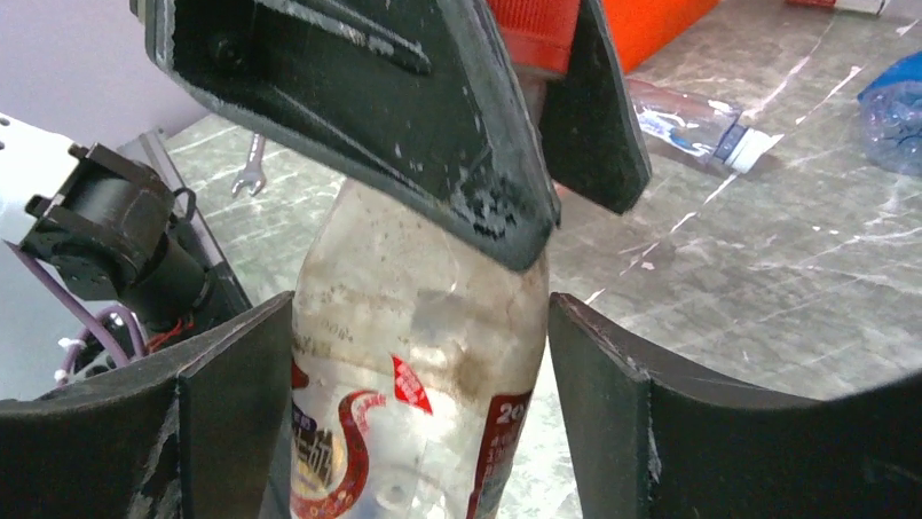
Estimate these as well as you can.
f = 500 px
Tapping the bottle near x=684, y=118 on its left edge sends it which way, toward the centre or away from the centre of the image?
away from the centre
If someone wants the gripper to back off from the bottle near x=684, y=118, which way, right or left, should they move it in the camera's view?
left
